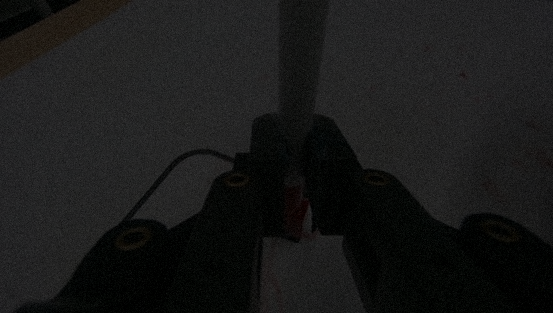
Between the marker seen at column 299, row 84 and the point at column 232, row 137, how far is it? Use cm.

Roughly 10.2 cm in a straight line.

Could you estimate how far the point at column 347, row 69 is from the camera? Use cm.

Roughly 22.0 cm.

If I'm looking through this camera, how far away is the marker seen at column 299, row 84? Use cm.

Its depth is about 8.5 cm.

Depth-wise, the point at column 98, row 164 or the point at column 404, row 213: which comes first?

I'd say the point at column 404, row 213.

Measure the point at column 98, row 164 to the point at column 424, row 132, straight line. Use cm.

Best guess: 20.3 cm.

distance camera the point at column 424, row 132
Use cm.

The camera is 18.0 cm from the point at column 424, row 132.

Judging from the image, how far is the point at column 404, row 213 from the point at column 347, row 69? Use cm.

approx 17.7 cm

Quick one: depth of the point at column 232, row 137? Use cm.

That's 18.1 cm.

